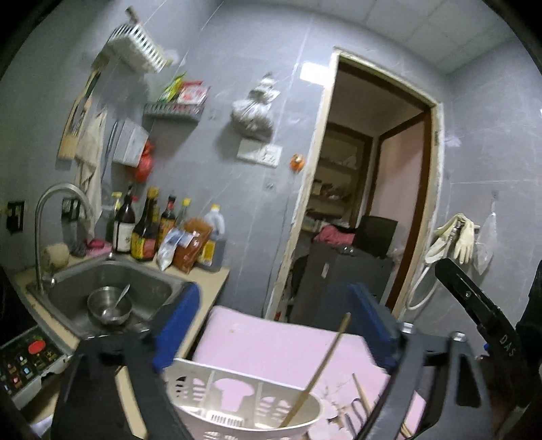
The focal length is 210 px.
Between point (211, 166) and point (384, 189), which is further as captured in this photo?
point (384, 189)

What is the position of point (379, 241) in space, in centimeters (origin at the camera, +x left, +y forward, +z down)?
(-80.8, 141.2, 10.1)

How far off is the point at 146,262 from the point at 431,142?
5.126 ft

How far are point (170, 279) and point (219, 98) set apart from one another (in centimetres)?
77.2

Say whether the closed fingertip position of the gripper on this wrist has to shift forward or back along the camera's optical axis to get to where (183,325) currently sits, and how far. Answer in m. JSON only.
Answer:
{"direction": "back", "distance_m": 0.040}

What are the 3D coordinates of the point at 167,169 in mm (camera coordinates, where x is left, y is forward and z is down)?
(459, 807, -261)

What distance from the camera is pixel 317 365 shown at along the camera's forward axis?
0.38 metres

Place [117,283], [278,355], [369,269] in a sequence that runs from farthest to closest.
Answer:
[369,269] → [117,283] → [278,355]

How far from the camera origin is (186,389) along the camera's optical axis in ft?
0.59

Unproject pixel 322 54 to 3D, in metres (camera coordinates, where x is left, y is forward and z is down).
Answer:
(-0.261, 0.766, -0.896)

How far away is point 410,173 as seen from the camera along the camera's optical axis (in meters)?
1.32

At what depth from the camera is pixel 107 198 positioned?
24.53 inches

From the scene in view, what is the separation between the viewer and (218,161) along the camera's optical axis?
81.3 centimetres

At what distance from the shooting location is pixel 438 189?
0.85m

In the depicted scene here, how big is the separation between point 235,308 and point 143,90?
1.05 metres

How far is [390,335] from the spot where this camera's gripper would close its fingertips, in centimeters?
8.0

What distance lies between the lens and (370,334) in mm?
83

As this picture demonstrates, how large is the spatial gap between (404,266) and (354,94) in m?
1.65

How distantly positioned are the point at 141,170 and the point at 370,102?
2.05m

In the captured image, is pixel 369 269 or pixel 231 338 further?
pixel 369 269

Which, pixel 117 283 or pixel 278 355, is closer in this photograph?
pixel 278 355

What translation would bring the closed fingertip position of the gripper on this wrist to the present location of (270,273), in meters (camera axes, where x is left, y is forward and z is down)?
(0.009, 0.752, 0.160)

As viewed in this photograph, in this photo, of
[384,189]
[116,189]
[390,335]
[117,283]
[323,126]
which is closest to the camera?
[390,335]

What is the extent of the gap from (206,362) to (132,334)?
334mm

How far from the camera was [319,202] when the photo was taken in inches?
84.87

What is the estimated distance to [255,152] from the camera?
810mm

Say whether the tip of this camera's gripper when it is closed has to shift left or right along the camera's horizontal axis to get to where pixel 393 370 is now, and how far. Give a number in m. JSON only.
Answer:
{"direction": "right", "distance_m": 0.048}
